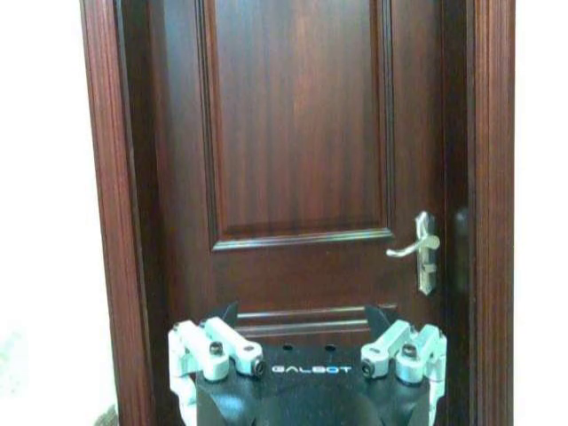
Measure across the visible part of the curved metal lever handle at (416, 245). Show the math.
Real span ≈ 11.7 cm
Edge pixels: (386, 253), (438, 240)
Apparent span = √((438 − 386)² + (253 − 240)²) = 54 px
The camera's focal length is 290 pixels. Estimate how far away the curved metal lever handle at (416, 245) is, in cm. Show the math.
Distance = focal length × real span / apparent span = 290 × 11.7 / 54 = 62.8 cm
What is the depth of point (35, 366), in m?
0.61
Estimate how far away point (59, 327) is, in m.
0.61
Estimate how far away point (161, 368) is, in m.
0.65
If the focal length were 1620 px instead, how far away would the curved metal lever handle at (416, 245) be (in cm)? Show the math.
Distance = focal length × real span / apparent span = 1620 × 11.7 / 54 = 351.0 cm
